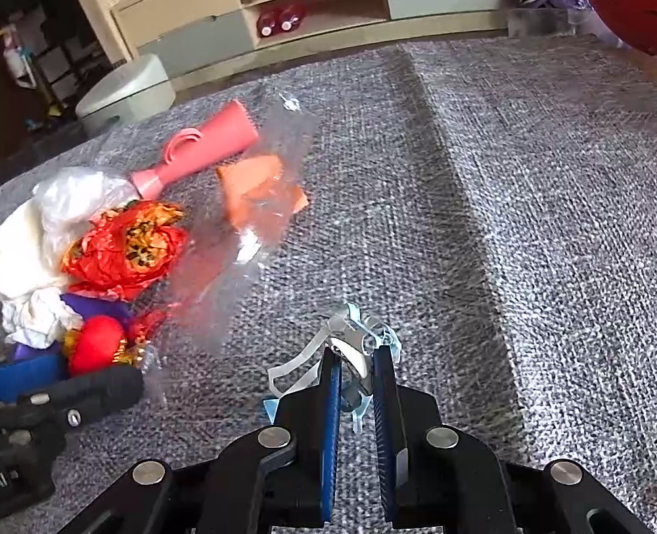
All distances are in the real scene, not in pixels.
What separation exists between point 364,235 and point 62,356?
0.159 meters

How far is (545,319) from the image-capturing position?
145 millimetres

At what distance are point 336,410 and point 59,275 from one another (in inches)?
7.00

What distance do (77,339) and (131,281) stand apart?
40 mm

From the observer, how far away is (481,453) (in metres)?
0.069

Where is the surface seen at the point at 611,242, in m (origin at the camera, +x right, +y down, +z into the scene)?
(0.133, -0.011, 0.157)

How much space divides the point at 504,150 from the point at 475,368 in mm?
138

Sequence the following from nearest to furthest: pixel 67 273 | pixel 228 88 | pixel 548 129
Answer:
pixel 67 273 < pixel 548 129 < pixel 228 88

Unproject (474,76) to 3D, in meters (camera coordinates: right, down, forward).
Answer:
(0.113, -0.149, 0.277)

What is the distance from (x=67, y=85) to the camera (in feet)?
5.559

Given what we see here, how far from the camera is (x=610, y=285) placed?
0.145 metres

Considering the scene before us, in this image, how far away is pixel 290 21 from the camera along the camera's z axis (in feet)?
4.366

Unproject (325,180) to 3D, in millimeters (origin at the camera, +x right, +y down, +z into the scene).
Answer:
(-2, -50, 232)

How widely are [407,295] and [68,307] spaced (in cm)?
17.0

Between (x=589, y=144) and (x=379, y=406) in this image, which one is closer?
(x=379, y=406)

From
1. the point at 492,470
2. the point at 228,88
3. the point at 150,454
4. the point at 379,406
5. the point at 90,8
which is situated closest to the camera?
the point at 492,470

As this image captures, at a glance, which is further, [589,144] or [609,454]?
[589,144]

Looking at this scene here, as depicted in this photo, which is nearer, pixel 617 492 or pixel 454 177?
pixel 617 492

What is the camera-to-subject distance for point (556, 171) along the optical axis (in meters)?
0.193

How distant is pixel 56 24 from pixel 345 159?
7.010 ft

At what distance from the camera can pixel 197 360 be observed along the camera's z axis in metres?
0.175

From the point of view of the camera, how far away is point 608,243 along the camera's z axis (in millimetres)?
158

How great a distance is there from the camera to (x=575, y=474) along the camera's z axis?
0.195 feet
